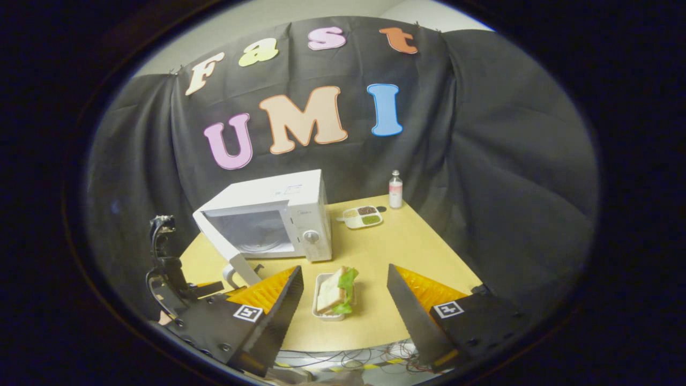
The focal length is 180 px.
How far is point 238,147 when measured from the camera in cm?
68.7

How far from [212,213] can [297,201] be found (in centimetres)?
30.7

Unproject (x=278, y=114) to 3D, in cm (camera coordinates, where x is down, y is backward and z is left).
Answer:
(-41.5, -63.2, 28.1)

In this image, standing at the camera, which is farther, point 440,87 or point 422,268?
point 440,87

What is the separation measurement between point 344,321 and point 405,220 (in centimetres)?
51.0

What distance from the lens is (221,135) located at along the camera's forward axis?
0.640 m

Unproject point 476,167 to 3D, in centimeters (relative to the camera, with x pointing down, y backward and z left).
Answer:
(-16.9, -63.4, -66.5)

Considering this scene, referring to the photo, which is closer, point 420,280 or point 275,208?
point 420,280

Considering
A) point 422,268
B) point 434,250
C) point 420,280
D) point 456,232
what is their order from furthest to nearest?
point 456,232, point 434,250, point 422,268, point 420,280

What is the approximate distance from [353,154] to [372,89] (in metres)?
0.371

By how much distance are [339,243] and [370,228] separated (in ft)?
0.481

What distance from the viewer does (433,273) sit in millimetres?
399

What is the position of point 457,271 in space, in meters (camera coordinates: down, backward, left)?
(0.250, -0.377, -0.347)

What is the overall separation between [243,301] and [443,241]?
0.616 m

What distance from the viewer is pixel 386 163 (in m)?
0.823

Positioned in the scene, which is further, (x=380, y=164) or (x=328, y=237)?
(x=380, y=164)

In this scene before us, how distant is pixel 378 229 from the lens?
0.645m

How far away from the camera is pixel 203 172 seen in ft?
2.353

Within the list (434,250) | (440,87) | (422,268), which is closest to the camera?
(422,268)

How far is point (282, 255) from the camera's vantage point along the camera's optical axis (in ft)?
1.753

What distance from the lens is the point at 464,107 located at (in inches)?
22.25

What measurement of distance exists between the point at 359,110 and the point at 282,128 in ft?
1.181

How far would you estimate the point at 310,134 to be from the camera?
0.702m
